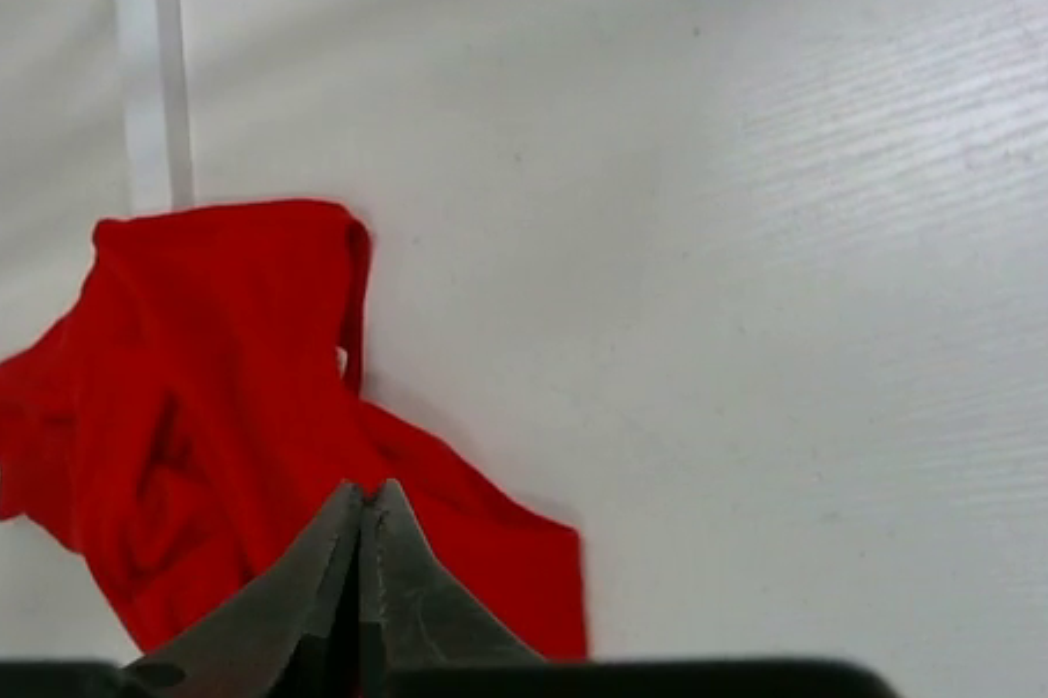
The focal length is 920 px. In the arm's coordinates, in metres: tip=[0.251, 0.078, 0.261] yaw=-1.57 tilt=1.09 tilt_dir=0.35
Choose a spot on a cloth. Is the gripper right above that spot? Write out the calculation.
Cloth: at (188, 417)
Where the gripper would land: (735, 480)
Error right in the image ≈ -0.235 m
Error up in the image ≈ 0.033 m
Image right, in the arm's axes = (cos(yaw), sin(yaw)) = (cos(-1.57), sin(-1.57)) = (0.001, -1.000)
Image up, in the arm's axes = (-sin(yaw), cos(yaw)) = (1.000, 0.001)
Move = error right · image right + error up · image up = -0.235 · (0.001, -1.000) + 0.033 · (1.000, 0.001) = (0.033, 0.235) m
Target = tip + move = (0.251, 0.078) + (0.033, 0.235) = (0.284, 0.313) m
Length of the move = √(0.033² + 0.235²) = 0.237 m
Lined up (within 0.02 m)? 0.237 ≥ 0.02, so no
